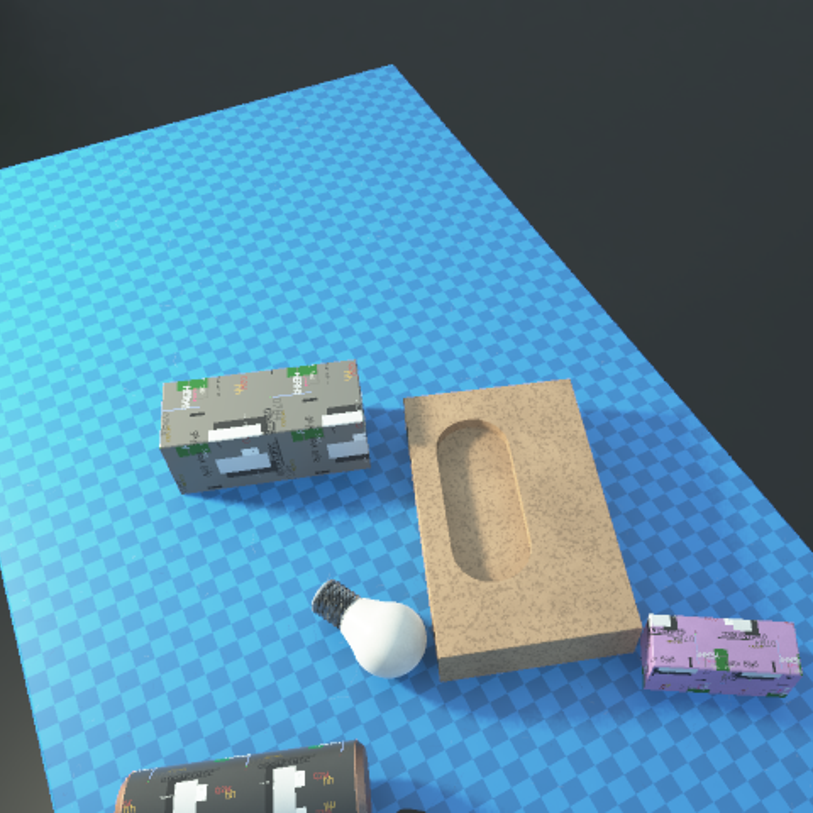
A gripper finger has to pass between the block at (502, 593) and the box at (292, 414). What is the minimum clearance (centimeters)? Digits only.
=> 3.0
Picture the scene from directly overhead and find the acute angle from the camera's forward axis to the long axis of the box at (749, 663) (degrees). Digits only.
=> 80
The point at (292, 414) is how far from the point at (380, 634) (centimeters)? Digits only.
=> 17.6
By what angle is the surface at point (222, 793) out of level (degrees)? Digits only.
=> 2
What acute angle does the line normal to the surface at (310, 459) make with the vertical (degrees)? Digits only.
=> 90
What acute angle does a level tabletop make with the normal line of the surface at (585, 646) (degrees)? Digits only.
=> 0
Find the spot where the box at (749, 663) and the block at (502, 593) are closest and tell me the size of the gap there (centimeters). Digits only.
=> 0.5
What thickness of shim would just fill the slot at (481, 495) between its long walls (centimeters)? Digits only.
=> 5.4
